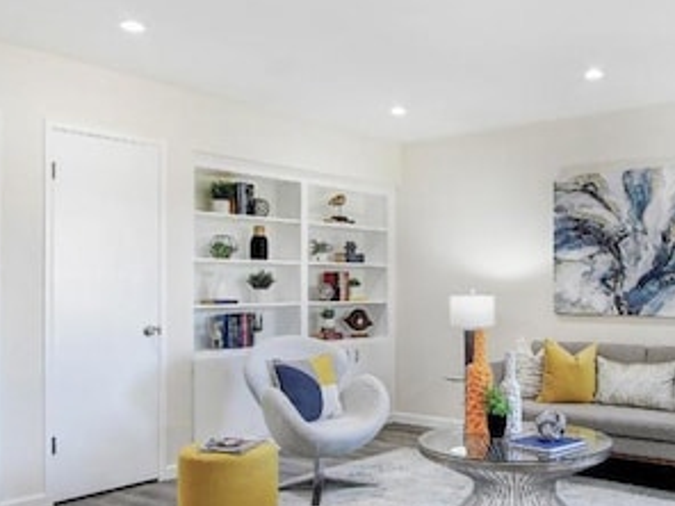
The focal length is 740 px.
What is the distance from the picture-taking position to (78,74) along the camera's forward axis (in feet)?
16.0

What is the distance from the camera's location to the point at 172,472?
5162mm

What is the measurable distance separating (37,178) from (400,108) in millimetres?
2453

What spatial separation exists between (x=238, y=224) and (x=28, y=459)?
2253mm

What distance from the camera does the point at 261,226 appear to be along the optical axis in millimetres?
6160

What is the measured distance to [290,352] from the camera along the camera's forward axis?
200 inches

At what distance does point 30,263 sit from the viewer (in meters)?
4.64

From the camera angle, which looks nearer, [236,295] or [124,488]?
[124,488]

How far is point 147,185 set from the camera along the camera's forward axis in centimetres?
515

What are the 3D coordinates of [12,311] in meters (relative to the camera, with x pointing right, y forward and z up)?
(-1.76, 4.56, -0.33)

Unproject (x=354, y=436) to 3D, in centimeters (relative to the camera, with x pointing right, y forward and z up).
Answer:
(12, 438, -108)

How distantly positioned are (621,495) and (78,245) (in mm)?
3587

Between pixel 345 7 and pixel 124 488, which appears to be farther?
pixel 124 488

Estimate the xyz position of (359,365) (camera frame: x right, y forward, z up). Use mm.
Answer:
(211, 6472, -984)

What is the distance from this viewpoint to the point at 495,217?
6.09 m

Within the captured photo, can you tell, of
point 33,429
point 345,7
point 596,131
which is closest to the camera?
point 345,7

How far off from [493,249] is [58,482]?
138 inches

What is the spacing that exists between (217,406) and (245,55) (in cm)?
245

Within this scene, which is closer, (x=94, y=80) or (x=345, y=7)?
(x=345, y=7)

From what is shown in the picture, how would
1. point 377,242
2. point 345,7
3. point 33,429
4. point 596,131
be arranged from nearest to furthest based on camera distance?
point 345,7 → point 33,429 → point 596,131 → point 377,242

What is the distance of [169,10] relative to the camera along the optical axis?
3901mm

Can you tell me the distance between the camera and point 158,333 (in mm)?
5156

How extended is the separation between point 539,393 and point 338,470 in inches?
57.8
